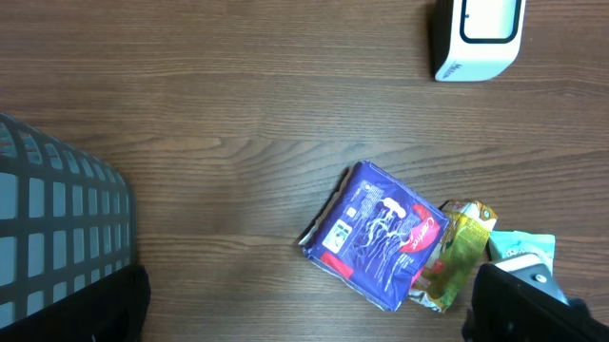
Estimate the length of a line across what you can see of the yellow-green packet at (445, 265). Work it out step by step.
Real size ≈ 13.5 cm
Opposite edges: (428, 306), (475, 200)
Size in the image = √((475 − 428)² + (306 − 200)²) = 116 px
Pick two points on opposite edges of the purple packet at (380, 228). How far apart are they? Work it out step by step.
Real size ≈ 12.7 cm
Opposite edges: (345, 281), (408, 188)
Size in the image = √((408 − 345)² + (281 − 188)²) = 112 px
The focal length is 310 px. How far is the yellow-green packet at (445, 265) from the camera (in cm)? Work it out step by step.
Depth = focal length × real size / size in the image = 310 × 13.5 / 116 = 36.1 cm
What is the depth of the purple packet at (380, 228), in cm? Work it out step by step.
Depth = focal length × real size / size in the image = 310 × 12.7 / 112 = 35.2 cm
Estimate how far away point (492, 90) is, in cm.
43.5
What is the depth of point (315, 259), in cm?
35.0
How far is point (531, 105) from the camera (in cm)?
43.6
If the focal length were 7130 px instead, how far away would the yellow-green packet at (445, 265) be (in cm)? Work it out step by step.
Depth = focal length × real size / size in the image = 7130 × 13.5 / 116 = 829.8 cm
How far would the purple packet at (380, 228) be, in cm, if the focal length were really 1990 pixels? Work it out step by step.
Depth = focal length × real size / size in the image = 1990 × 12.7 / 112 = 225.7 cm
